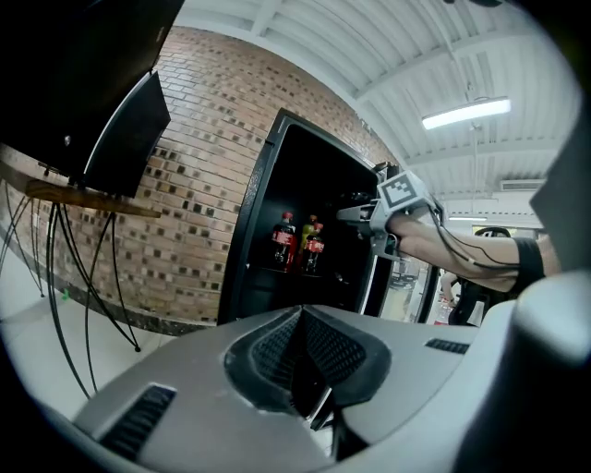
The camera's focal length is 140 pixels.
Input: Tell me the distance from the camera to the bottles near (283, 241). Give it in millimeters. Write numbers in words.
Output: Three hundred eighty-nine millimetres
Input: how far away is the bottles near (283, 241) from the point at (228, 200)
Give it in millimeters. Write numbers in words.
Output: Five hundred ninety-five millimetres
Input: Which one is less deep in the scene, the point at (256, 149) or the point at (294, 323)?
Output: The point at (294, 323)
